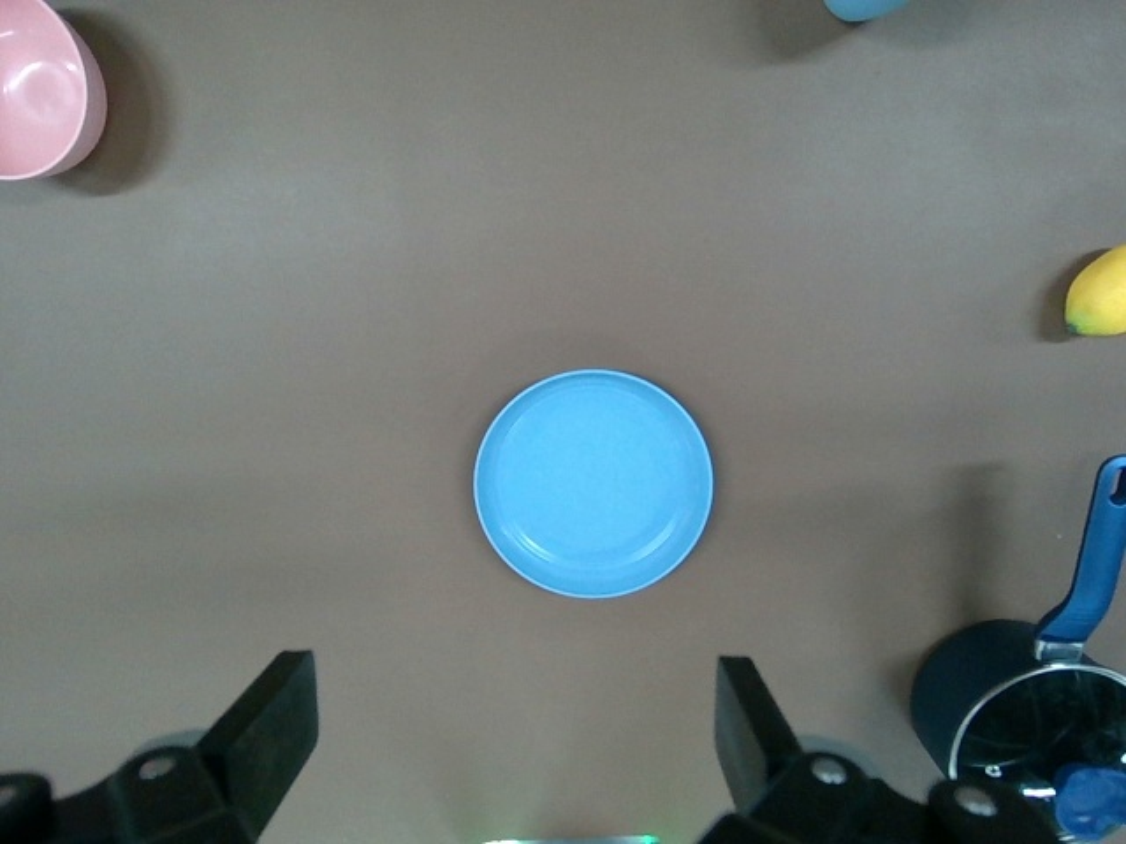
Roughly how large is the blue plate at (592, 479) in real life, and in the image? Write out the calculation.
Actual size ≈ 19.6 cm
Edge pixels: (475, 483), (711, 483)
Size in the image = 711 - 475 = 236 px
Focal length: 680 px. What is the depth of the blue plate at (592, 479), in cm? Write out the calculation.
Depth = focal length · actual size / size in the image = 680 · 19.6 / 236 = 56.5 cm
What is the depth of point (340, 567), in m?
0.61
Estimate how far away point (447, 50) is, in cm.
51.9
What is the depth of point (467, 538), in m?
0.60
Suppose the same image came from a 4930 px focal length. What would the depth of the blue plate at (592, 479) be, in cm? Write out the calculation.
Depth = focal length · actual size / size in the image = 4930 · 19.6 / 236 = 409.4 cm
